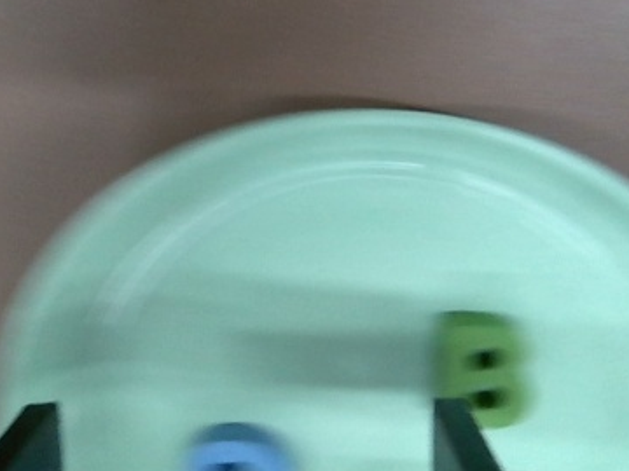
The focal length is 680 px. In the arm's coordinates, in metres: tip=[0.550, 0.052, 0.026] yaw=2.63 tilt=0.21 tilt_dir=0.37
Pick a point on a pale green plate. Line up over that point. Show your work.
Pale green plate: pixel (264, 279)
Spot straight below the gripper: (262, 360)
Error right in the picture ≈ 0.001 m
Error up in the picture ≈ 0.025 m
Picture right, in the arm's axes = (cos(yaw), sin(yaw)) = (cos(2.63), sin(2.63)) = (-0.872, 0.490)
Picture up, in the arm's axes = (-sin(yaw), cos(yaw)) = (-0.490, -0.872)
Move = error right × picture right + error up × picture up = 0.001 × (-0.872, 0.490) + 0.025 × (-0.490, -0.872) = (-0.013, -0.021) m
Goal = tip + move = (0.550, 0.052) + (-0.013, -0.021) = (0.537, 0.031) m
Length of the move = √((-0.013)² + (-0.021)²) = 0.025 m
Already lined up (within 0.02 m)? 0.025 ≥ 0.02, so no
